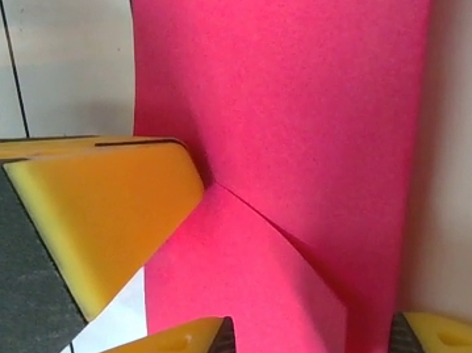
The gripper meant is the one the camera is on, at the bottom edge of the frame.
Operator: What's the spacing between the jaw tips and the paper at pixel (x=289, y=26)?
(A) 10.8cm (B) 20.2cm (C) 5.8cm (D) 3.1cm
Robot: (C) 5.8cm
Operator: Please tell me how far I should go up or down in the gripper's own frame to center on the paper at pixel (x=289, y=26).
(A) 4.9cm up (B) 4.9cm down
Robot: (A) 4.9cm up
